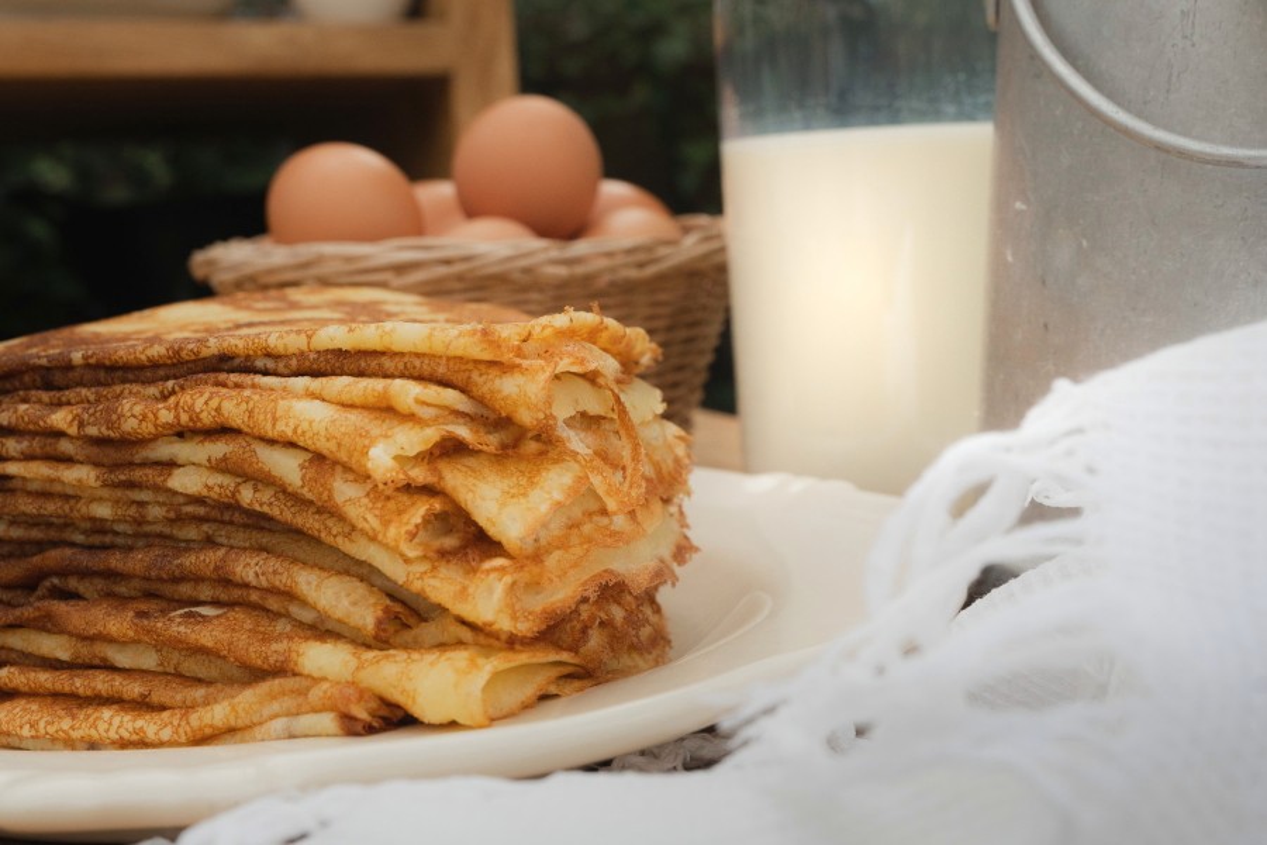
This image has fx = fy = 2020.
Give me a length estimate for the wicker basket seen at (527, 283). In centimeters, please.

about 18.7 centimetres

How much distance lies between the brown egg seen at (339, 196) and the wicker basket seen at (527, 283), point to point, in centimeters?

about 9.3 centimetres

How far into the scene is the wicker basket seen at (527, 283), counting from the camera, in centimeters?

about 69.8 centimetres

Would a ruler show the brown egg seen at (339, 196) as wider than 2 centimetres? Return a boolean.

true

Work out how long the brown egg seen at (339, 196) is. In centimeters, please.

about 5.5 centimetres

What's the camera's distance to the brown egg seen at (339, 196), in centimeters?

about 74.6 centimetres

